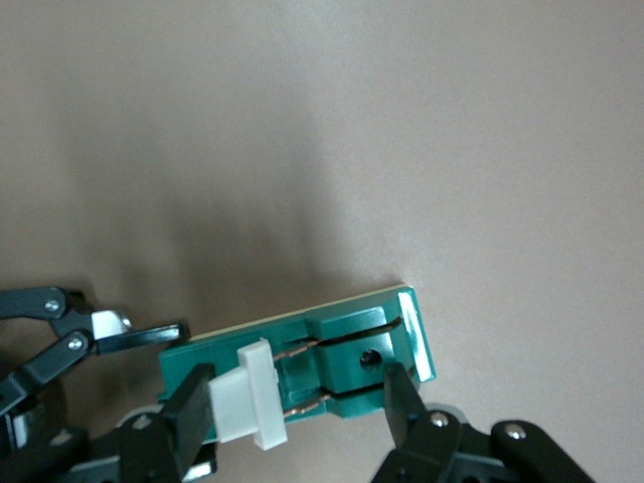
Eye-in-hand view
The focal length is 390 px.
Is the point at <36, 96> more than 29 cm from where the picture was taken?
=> Nope
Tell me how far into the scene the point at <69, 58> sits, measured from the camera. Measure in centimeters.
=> 20.6 cm, roughly.
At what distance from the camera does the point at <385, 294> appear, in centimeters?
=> Somewhere near 18.2 cm.
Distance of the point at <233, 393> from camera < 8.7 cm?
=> Nope
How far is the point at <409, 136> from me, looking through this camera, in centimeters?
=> About 20.8 cm from the camera.
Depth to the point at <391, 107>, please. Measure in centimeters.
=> Its depth is about 20.9 cm.
